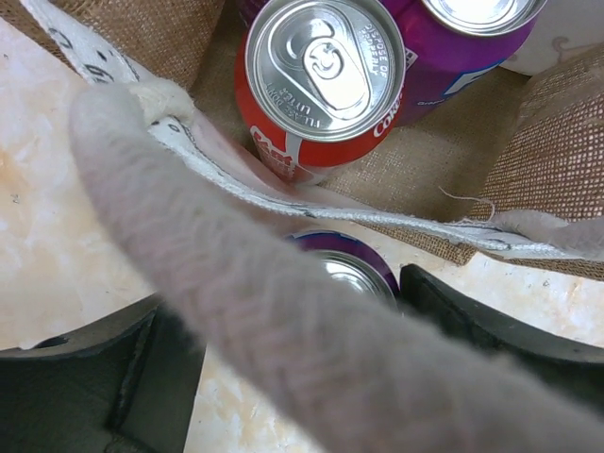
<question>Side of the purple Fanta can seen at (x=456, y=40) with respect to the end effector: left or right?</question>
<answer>right</answer>
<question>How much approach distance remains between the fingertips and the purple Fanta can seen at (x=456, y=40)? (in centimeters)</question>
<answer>~5.4 centimeters</answer>
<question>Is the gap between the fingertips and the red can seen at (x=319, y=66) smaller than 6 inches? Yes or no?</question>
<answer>yes</answer>
